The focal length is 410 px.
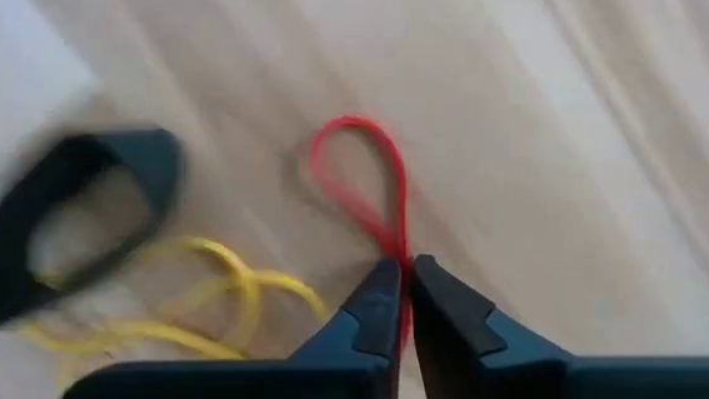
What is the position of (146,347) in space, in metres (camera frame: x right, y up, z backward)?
(-0.060, -0.043, -0.118)

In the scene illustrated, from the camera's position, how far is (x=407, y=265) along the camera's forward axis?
10.6cm

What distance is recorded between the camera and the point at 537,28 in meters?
0.098

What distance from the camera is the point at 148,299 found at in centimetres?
11.5

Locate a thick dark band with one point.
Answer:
(71, 217)

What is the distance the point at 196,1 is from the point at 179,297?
7.7cm

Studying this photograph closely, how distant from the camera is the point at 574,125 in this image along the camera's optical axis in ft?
0.336

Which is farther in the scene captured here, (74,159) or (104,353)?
(104,353)

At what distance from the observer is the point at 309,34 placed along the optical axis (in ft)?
0.326

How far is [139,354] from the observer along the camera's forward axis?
0.119 metres

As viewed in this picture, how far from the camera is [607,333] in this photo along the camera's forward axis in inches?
4.52

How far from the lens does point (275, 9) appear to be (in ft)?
0.323

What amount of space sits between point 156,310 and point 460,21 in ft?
0.368

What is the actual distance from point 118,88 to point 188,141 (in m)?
0.021

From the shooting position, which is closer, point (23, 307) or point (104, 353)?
point (23, 307)

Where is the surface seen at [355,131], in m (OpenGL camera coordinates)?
(0.000, 0.017, -0.104)

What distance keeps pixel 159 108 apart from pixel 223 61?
0.020 meters

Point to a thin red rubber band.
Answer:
(364, 178)
